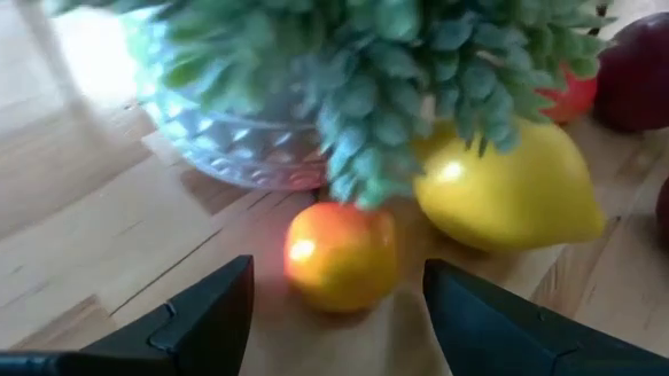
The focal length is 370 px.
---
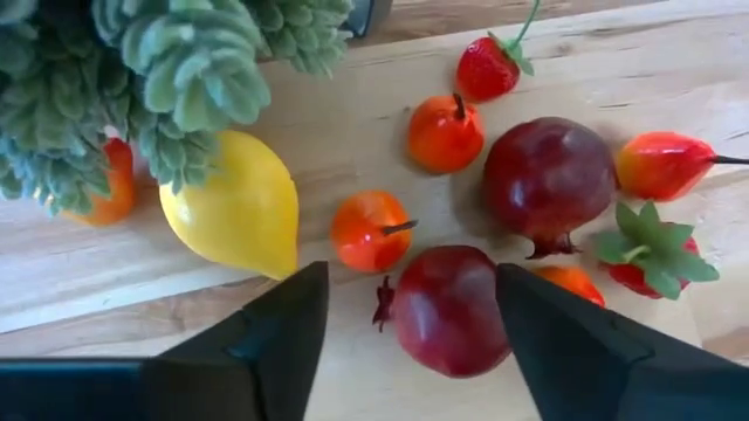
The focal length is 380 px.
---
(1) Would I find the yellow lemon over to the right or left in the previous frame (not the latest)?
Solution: Right.
